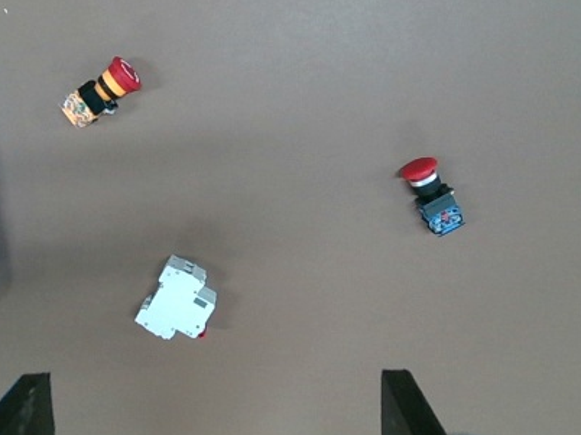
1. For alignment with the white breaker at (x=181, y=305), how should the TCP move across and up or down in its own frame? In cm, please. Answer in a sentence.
The in-plane displacement from the gripper axis to the white breaker at (x=181, y=305) amounts to 6.1 cm left and 12.2 cm down.
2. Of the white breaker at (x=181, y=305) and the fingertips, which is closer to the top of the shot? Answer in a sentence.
The white breaker at (x=181, y=305) is closer to the top edge than the fingertips.
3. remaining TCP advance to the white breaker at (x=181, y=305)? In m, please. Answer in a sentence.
In the gripper's forward direction, the gap from the tips to the white breaker at (x=181, y=305) measures 0.413 m.
